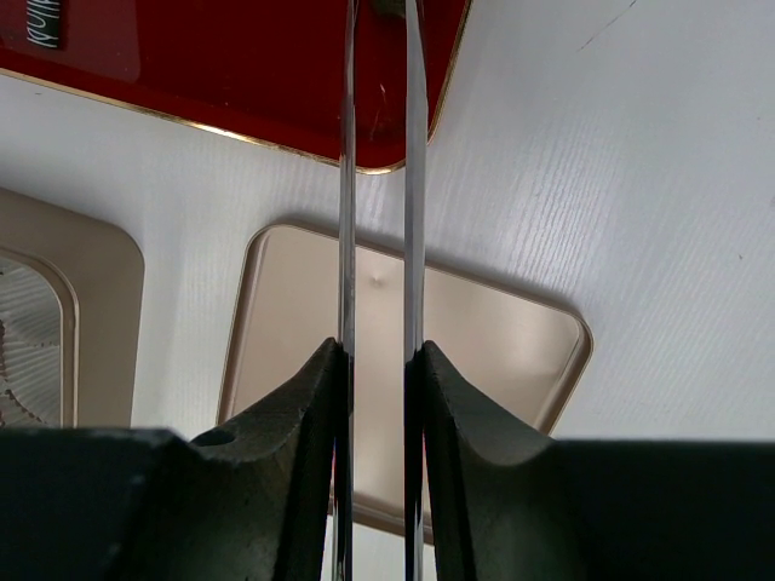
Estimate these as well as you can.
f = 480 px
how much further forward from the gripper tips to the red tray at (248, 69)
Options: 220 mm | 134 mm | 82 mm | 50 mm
134 mm
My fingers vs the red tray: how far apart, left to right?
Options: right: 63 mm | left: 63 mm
left: 63 mm
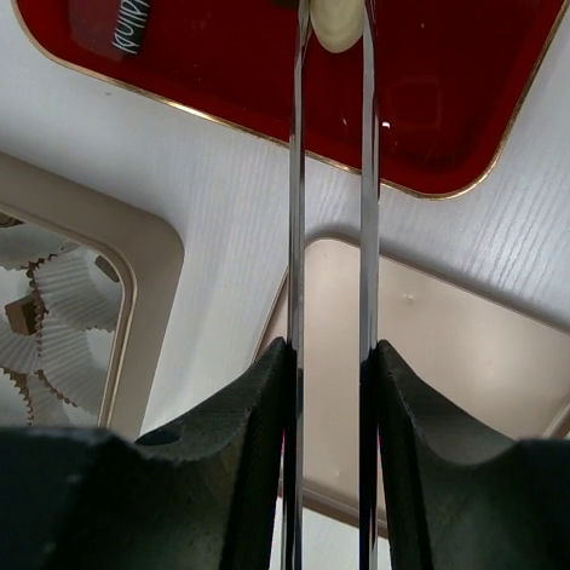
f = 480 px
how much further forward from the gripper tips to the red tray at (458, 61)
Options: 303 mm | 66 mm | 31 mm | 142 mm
142 mm
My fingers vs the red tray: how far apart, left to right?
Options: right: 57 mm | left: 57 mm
right: 57 mm
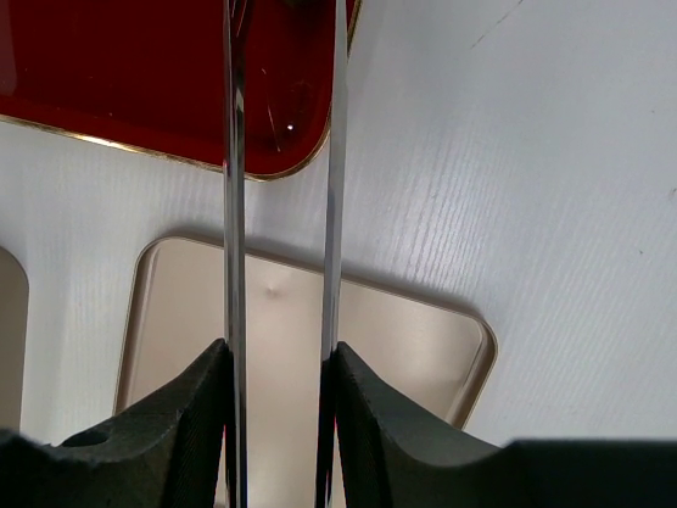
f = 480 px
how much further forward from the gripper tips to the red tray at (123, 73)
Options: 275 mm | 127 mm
127 mm
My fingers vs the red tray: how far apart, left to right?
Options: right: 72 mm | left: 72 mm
left: 72 mm
